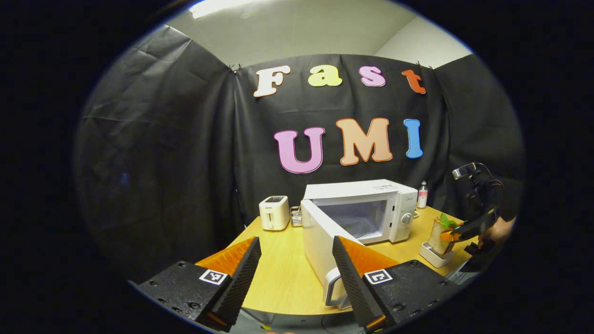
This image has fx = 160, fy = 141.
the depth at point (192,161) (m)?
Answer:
around 0.599 m
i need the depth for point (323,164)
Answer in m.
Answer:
around 0.871 m
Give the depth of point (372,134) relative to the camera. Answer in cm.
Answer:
around 82.0 cm
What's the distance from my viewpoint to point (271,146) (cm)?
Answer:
around 90.5 cm
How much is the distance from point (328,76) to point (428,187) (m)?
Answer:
around 1.142 m
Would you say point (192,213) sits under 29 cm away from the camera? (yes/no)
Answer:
no
